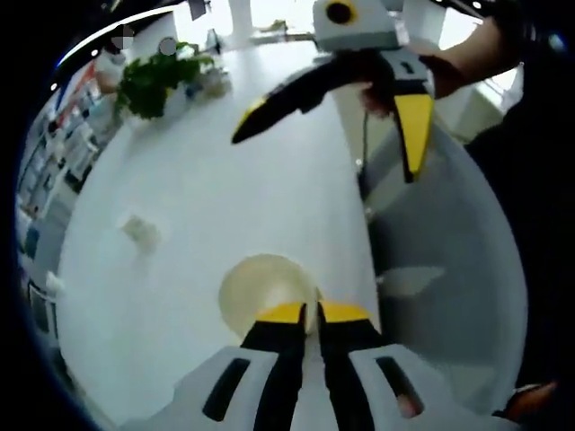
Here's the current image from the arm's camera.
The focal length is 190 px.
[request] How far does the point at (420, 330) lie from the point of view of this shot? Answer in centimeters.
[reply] About 18.4 centimeters from the camera.
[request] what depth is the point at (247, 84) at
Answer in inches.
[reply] It's roughly 22.6 inches from the lens.
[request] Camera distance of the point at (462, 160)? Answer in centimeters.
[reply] I'd estimate 16.8 centimeters.
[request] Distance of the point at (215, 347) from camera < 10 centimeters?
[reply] No.
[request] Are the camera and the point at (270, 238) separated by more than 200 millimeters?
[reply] Yes.
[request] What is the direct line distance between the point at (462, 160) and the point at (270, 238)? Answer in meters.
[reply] My estimate is 0.286 meters.
